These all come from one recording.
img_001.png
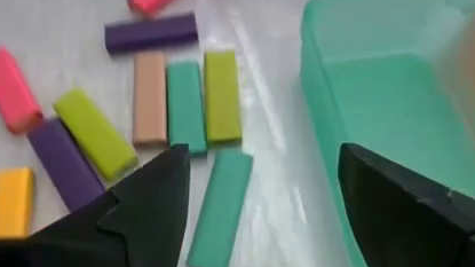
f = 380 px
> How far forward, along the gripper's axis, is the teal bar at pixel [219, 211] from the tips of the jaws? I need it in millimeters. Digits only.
98
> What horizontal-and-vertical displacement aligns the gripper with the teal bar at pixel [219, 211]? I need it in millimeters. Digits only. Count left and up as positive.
[14, -90]
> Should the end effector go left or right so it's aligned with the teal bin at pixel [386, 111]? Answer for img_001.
right
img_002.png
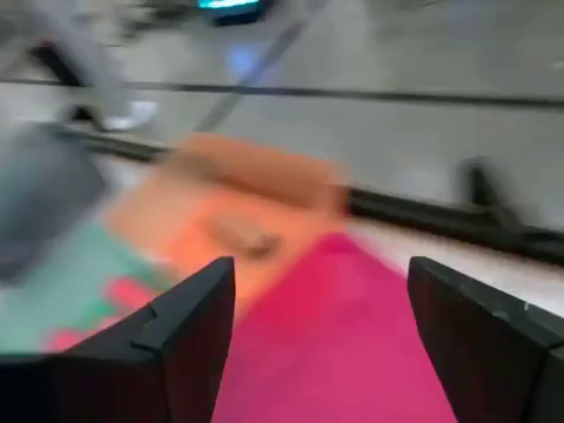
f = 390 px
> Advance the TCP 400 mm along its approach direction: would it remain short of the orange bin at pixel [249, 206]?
No
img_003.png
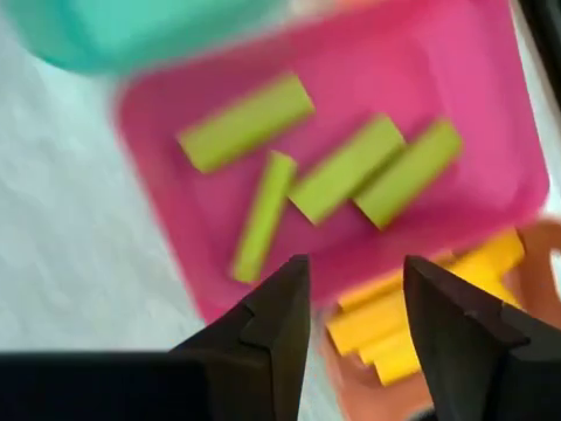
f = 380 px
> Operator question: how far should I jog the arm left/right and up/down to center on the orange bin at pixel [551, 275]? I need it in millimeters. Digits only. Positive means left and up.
[-139, -67]
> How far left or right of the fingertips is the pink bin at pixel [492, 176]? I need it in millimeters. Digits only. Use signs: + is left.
-97
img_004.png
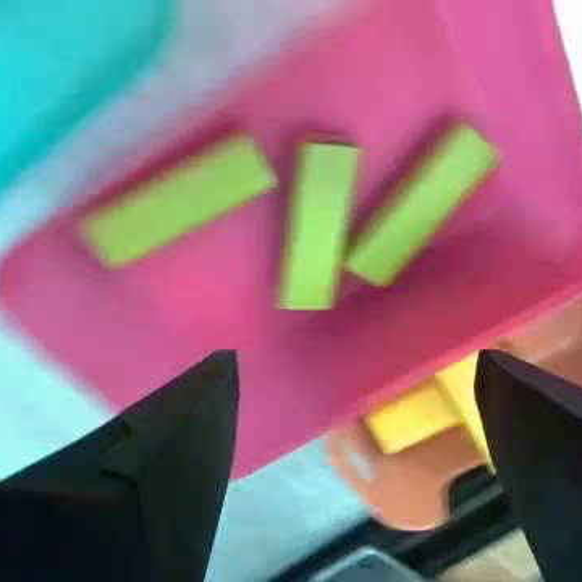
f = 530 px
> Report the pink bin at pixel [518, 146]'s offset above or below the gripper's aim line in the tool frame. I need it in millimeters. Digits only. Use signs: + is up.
36
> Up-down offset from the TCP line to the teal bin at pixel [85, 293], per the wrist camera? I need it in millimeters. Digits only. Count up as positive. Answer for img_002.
-159
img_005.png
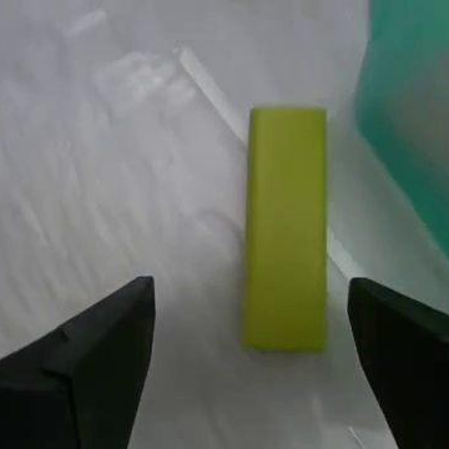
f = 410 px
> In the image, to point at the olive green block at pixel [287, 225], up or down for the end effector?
up
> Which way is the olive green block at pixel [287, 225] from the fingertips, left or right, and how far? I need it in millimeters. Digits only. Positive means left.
-13
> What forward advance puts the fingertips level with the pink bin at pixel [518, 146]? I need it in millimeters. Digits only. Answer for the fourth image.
124
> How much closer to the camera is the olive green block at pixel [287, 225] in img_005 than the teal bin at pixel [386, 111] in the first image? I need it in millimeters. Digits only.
157
